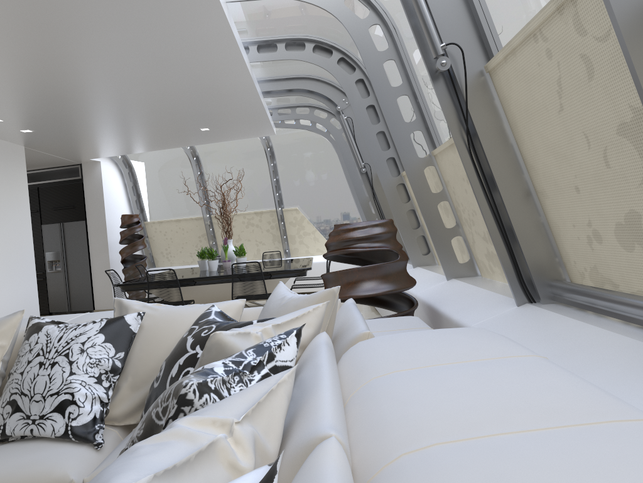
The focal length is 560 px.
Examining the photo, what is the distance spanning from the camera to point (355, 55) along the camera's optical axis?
578cm

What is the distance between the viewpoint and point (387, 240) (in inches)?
141

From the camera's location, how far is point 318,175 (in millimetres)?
10799

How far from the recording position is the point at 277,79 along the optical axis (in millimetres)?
7317

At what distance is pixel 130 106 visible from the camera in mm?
6770

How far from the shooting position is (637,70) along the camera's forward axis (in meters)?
1.29

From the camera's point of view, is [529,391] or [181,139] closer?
[529,391]

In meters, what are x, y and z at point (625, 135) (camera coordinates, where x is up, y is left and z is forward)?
(0.35, -1.00, 1.84)

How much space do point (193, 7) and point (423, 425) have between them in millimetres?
3897

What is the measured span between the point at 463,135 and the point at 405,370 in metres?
1.81

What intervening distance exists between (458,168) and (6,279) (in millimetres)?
6791

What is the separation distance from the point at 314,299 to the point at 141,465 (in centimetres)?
141

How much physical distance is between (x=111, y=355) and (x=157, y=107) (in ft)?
17.4

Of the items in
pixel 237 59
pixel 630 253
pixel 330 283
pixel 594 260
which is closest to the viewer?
pixel 630 253

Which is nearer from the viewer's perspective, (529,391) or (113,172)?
(529,391)

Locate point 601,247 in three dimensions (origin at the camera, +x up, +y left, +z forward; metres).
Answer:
(-0.02, -1.15, 2.29)

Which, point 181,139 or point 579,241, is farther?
point 181,139

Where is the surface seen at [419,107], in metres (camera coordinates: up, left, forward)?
(1.05, -0.76, 4.36)

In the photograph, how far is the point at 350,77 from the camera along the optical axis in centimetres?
588

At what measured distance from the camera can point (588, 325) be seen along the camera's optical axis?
86.0 inches

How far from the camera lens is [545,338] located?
224 cm

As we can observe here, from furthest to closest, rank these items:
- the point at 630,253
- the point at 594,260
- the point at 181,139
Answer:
the point at 181,139 → the point at 594,260 → the point at 630,253

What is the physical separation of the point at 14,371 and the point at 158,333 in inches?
22.6
